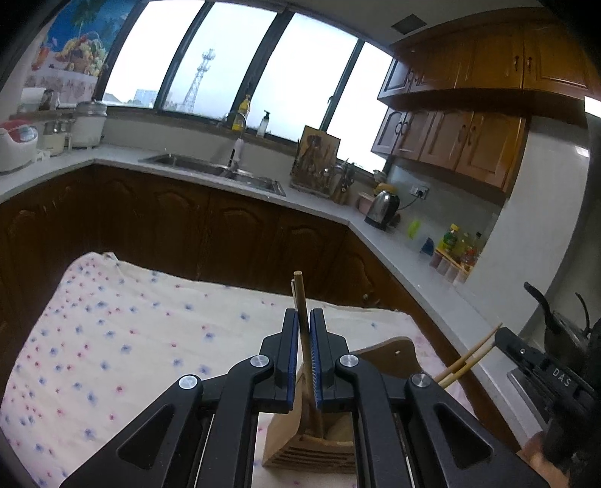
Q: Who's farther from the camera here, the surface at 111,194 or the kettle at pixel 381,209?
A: It's the kettle at pixel 381,209.
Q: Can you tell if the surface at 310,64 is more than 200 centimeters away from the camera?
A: No.
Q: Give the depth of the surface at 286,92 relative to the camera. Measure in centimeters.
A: About 135.0 centimeters from the camera.
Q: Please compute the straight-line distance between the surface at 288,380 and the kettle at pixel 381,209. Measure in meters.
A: It comes to 1.359 meters.
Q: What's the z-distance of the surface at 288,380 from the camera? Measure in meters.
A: 0.070 meters.
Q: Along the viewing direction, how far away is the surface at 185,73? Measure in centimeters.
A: It's about 124.7 centimeters away.
